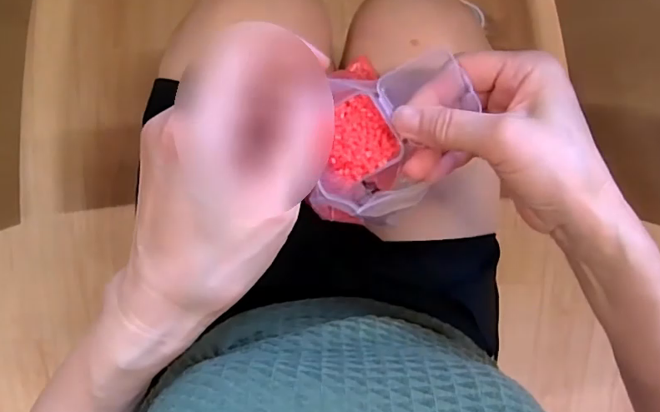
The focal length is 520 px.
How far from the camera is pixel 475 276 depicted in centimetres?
43.5

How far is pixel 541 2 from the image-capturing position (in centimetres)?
73.6

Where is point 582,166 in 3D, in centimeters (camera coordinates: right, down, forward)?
(12.2, -2.3, 22.8)

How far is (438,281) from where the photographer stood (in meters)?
0.41

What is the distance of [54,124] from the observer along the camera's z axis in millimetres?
705

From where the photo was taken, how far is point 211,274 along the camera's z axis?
0.20 metres

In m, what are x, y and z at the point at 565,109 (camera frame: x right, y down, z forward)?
(0.117, -0.052, 0.236)

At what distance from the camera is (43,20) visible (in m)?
0.69

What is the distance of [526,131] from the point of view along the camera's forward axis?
0.23 meters

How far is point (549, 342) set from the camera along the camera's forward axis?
0.84 meters

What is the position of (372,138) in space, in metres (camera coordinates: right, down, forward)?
(0.023, -0.037, 0.280)

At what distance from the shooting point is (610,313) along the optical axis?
0.27 m
